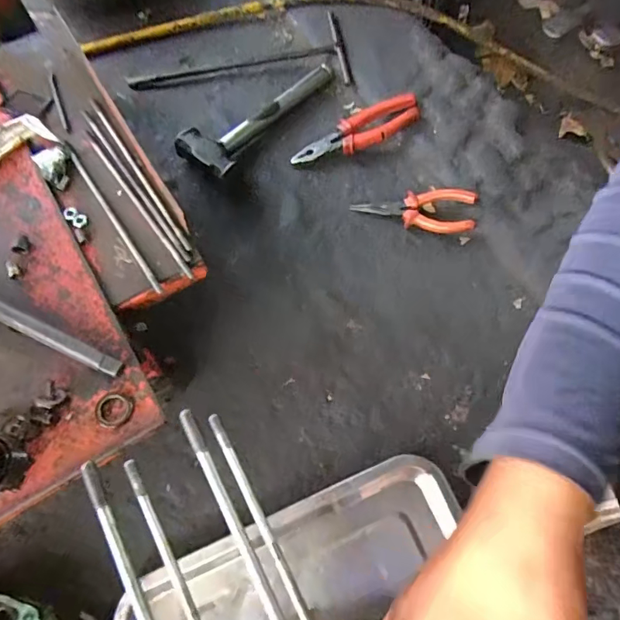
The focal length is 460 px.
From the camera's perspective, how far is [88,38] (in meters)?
0.729

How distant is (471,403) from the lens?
51.8 centimetres

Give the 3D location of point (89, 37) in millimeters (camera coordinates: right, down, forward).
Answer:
(-344, -427, 731)

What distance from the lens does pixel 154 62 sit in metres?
0.720

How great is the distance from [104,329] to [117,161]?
17.3 cm

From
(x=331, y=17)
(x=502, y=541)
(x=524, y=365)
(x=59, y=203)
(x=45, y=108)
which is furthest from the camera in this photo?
(x=331, y=17)

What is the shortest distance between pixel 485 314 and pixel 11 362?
493 mm

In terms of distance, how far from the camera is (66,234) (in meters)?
0.419

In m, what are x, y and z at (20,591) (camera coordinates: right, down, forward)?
(-0.288, 0.280, 0.461)

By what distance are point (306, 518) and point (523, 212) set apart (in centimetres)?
44.9

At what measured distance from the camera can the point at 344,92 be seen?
70.2cm

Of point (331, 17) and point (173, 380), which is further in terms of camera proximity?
point (331, 17)

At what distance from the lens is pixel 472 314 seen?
564 millimetres

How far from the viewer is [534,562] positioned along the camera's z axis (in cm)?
17.3

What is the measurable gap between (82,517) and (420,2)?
0.849m

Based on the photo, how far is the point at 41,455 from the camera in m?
0.346

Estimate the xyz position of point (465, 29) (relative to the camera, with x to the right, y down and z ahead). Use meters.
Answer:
(0.265, -0.476, 0.784)

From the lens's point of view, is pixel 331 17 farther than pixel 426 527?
Yes

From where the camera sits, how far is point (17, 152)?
1.490 ft

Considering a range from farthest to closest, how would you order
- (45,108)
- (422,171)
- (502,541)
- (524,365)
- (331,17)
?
(331,17) > (422,171) > (45,108) > (524,365) > (502,541)

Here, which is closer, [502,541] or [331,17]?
[502,541]

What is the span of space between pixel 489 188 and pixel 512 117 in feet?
0.447

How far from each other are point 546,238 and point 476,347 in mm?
163
